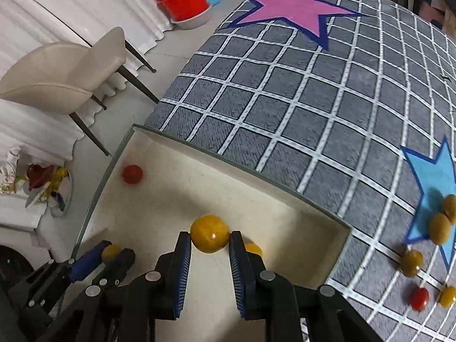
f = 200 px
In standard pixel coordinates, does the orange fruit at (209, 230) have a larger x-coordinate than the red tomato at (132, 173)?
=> yes
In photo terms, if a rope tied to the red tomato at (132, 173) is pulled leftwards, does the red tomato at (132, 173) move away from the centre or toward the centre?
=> away from the centre
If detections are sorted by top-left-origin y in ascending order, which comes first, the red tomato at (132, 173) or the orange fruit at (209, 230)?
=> the red tomato
